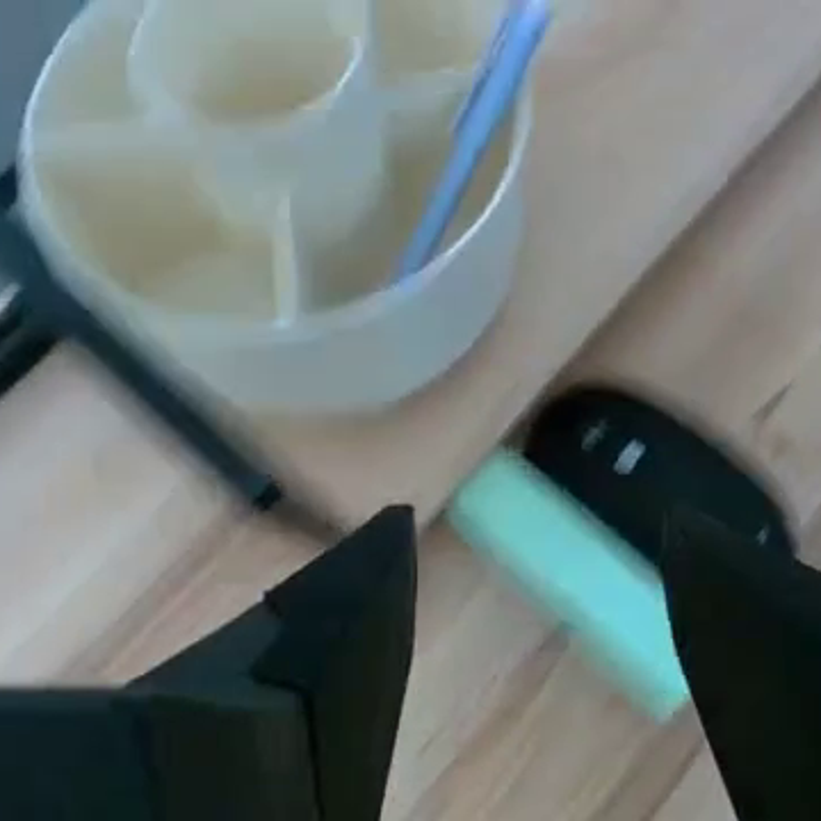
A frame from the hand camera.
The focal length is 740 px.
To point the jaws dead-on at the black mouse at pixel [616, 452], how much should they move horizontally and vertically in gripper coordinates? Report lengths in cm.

right: 4.7 and down: 6.3

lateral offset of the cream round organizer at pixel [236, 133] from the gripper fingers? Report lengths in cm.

left: 7.8

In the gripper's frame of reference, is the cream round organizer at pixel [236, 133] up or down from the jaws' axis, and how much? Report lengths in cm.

up: 6.0

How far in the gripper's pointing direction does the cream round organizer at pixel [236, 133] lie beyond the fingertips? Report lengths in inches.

4.8

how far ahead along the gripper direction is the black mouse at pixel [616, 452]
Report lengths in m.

0.188

